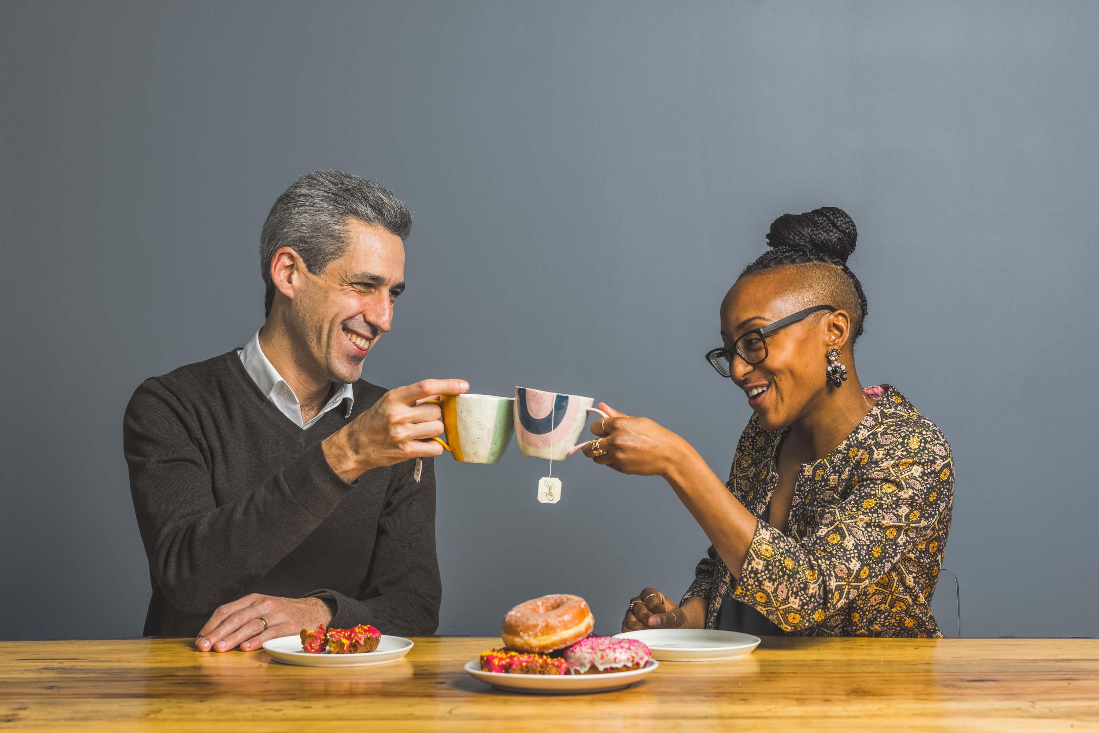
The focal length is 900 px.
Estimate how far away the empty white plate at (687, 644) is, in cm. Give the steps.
Edges: (612, 637), (759, 637)
Real size ≈ 22.8 cm
Apparent size = 759 - 612 = 147 px
Distance from the camera = focal length × real size / apparent size = 900 × 22.8 / 147 = 139.6 cm
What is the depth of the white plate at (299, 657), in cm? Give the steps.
Edges: (262, 647), (411, 647)
Real size ≈ 20.8 cm
Apparent size = 411 - 262 = 149 px
Distance from the camera = focal length × real size / apparent size = 900 × 20.8 / 149 = 125.6 cm
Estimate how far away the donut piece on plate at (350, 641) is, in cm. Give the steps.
Edges: (327, 640), (380, 637)
Real size ≈ 7.6 cm
Apparent size = √((380 - 327)² + (640 - 637)²) = 53 px
Distance from the camera = focal length × real size / apparent size = 900 × 7.6 / 53 = 129.1 cm
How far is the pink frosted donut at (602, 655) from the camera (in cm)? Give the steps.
Edges: (563, 657), (650, 650)
Real size ≈ 10.5 cm
Apparent size = √((650 - 563)² + (657 - 650)²) = 87 px
Distance from the camera = focal length × real size / apparent size = 900 × 10.5 / 87 = 108.6 cm
